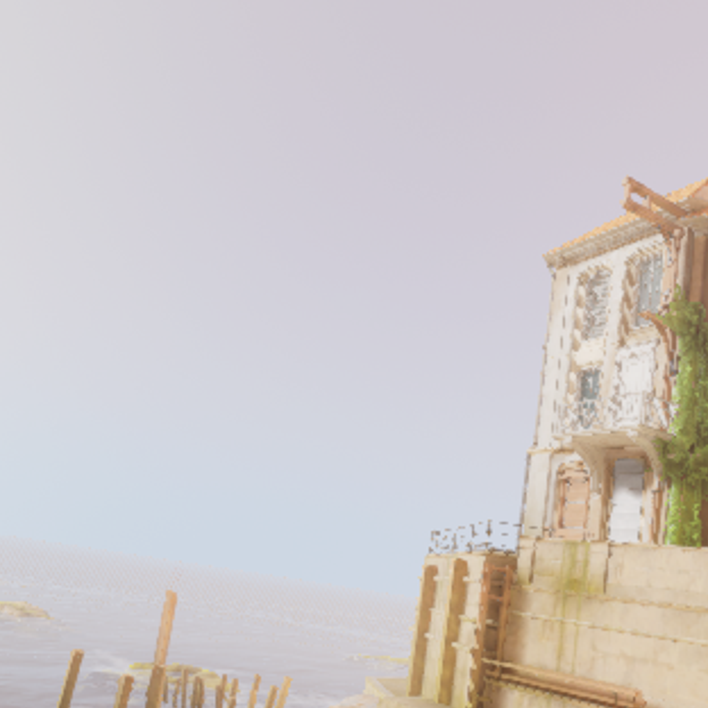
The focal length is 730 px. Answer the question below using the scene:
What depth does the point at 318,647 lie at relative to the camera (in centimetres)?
7387

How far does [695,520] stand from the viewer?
23.5 metres

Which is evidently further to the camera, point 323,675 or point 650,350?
point 323,675

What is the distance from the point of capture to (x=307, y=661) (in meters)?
60.0

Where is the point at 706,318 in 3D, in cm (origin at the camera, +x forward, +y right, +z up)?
(2616, 1175, 84)

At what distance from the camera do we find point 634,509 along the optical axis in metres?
25.5

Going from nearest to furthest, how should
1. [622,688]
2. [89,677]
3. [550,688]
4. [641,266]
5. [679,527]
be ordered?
[622,688] < [550,688] < [679,527] < [641,266] < [89,677]

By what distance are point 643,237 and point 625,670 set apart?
1639cm

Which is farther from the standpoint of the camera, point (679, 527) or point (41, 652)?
point (41, 652)

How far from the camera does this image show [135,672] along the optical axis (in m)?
34.4

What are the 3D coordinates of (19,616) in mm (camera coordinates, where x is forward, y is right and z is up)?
(51576, -25987, -20370)

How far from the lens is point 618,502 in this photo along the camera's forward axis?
2610cm

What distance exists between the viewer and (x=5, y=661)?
1465 inches

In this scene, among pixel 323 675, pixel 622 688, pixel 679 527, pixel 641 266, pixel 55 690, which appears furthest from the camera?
pixel 323 675

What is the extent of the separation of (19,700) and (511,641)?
71.8ft

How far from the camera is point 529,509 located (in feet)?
94.5

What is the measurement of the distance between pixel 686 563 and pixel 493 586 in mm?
5741

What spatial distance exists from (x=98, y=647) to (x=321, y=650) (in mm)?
29783

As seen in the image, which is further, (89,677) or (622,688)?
(89,677)

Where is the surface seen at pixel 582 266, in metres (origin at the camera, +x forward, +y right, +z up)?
(31.15, 8.99, 3.10)

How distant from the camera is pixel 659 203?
1063 inches

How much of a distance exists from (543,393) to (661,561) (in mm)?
11693

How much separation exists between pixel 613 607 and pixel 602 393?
399 inches
